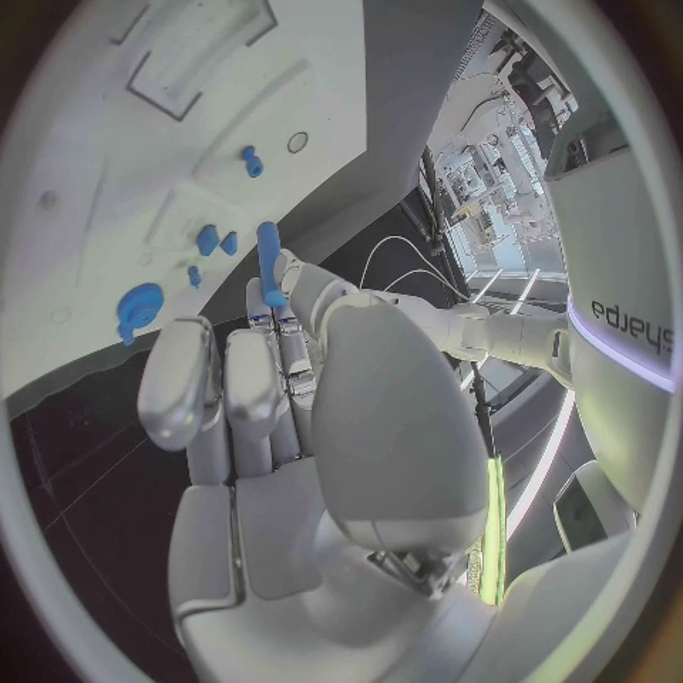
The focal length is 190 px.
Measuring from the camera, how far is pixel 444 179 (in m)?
2.32

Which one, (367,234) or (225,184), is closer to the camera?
(225,184)

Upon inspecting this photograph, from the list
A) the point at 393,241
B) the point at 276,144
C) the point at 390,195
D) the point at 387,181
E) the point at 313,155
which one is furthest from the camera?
the point at 393,241

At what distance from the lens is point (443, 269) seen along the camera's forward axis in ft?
2.04

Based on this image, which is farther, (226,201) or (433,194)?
(433,194)

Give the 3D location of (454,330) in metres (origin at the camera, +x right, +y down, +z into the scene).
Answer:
(0.258, -0.017, 0.368)

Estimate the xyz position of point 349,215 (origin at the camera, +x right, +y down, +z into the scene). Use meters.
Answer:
(0.036, -0.252, 0.444)

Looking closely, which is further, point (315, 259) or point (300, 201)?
point (315, 259)

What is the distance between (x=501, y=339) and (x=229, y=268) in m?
0.55

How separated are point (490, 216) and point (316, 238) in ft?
11.40

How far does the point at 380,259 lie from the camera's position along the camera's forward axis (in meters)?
0.67

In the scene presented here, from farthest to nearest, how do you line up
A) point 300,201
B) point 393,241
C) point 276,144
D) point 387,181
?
1. point 393,241
2. point 387,181
3. point 300,201
4. point 276,144

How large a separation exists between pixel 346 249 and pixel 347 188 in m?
0.37

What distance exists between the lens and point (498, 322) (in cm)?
33.6

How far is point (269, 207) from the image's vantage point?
21.9 centimetres

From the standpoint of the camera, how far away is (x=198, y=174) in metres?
0.11

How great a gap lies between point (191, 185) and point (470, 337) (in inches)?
19.70

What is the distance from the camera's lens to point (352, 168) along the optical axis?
0.844ft

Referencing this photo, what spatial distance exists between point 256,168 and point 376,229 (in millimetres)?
603

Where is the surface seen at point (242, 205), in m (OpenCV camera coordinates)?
(-0.104, -0.122, 0.181)

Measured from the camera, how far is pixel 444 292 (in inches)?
24.84

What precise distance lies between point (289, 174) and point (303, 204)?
8.8 centimetres

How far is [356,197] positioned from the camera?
0.37 meters
